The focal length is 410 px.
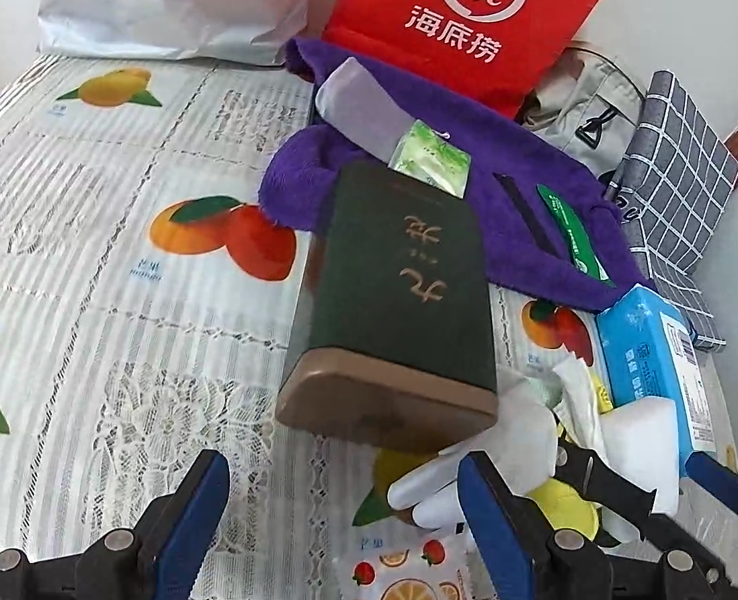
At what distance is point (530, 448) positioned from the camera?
0.523 feet

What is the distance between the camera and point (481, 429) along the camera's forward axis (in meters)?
0.160

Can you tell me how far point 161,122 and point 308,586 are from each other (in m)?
0.294

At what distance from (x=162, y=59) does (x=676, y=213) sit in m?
0.605

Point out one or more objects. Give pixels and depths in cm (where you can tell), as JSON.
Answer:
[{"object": "limp white fabric glove", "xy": [521, 444], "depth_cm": 16.0}, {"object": "green tissue packet", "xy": [431, 160], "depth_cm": 27.3}, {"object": "fruit-print lace tablecloth", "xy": [35, 300]}, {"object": "fuzzy purple towel", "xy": [474, 132], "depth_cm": 39.3}]

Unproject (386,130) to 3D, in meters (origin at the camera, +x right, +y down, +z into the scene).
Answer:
(0.015, -0.130, 0.299)

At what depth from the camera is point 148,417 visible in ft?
0.493

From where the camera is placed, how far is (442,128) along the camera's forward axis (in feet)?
1.234

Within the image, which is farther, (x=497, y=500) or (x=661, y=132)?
(x=661, y=132)

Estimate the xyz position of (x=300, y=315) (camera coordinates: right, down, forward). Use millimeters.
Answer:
(-30, 7, 177)

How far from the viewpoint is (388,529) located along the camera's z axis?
165 millimetres

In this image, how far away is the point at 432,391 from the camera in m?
0.141

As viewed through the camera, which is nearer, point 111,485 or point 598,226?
point 111,485

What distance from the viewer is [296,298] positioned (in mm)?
213

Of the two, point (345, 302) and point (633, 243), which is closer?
point (345, 302)

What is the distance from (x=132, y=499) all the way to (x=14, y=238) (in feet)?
0.510

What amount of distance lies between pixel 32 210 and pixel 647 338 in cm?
42.1

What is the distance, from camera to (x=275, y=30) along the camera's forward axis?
0.996 ft
